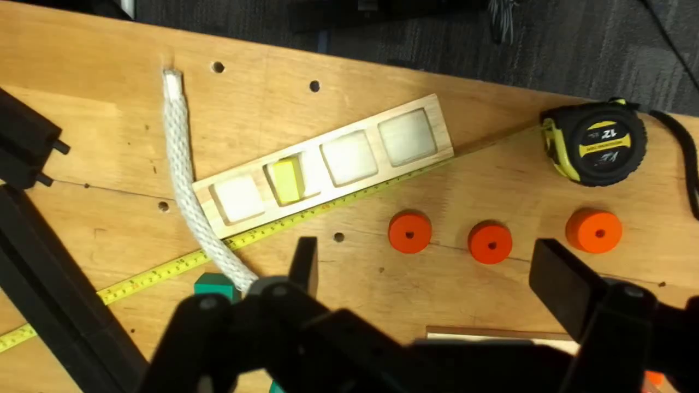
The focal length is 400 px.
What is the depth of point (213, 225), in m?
0.344
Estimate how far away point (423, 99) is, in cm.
31.2
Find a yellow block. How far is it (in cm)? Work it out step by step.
Position in the image: (287, 167)
Opposite edges: (284, 158), (292, 202)
Size in pixels = sqrt((292 - 284)^2 + (202 - 158)^2) = 45 px
True size: about 3.6 cm
Distance from the camera = focal length * true size / size in pixels = 400 * 3.6 / 45 = 32.0 cm
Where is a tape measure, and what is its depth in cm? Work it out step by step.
Position in the image: (596, 138)
Opposite edges: (590, 103), (602, 186)
Size in pixels = sqrt((602 - 590)^2 + (186 - 103)^2) = 84 px
True size: about 6.2 cm
Distance from the camera = focal length * true size / size in pixels = 400 * 6.2 / 84 = 29.5 cm
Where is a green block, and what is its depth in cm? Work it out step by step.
Position in the image: (212, 283)
Opposite edges: (196, 281), (238, 291)
Size in pixels = sqrt((238 - 196)^2 + (291 - 281)^2) = 43 px
True size: about 3.8 cm
Distance from the camera = focal length * true size / size in pixels = 400 * 3.8 / 43 = 35.3 cm
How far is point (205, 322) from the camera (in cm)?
9.9
